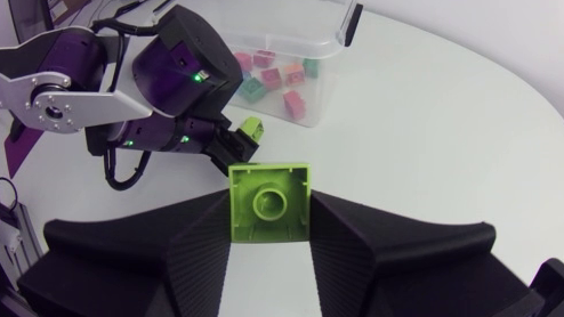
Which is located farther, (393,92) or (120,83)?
(393,92)

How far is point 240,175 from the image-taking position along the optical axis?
10.5cm

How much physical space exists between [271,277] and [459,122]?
38.1cm

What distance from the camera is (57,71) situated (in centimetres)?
11.4

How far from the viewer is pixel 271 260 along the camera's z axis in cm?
30.8

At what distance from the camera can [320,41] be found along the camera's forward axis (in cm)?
23.1

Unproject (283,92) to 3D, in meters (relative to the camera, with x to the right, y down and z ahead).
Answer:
(0.002, -0.087, 0.337)

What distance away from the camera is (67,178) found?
0.40 meters

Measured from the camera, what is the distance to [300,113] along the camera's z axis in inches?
14.55

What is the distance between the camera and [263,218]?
0.327ft

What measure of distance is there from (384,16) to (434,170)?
16.13 inches

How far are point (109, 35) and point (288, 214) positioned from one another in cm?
18.7

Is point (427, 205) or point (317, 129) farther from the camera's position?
point (317, 129)

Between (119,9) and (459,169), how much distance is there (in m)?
1.17

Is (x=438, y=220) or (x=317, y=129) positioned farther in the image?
(x=317, y=129)

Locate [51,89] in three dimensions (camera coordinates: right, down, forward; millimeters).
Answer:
(-152, -40, 116)

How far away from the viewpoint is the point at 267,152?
38.4 cm

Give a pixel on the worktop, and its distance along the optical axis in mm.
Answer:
[456, 129], 362 mm
